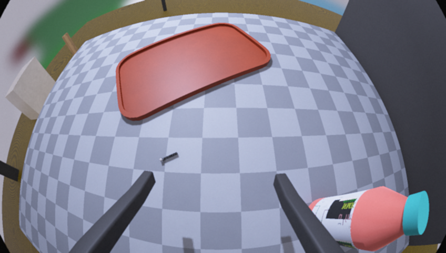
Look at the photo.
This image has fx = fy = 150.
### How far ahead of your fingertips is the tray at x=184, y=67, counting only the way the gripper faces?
189 millimeters

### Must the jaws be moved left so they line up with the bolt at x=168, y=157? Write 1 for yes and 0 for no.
1

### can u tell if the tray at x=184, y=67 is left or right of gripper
left

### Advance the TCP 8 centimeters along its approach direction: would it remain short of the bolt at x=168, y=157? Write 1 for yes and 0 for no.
0

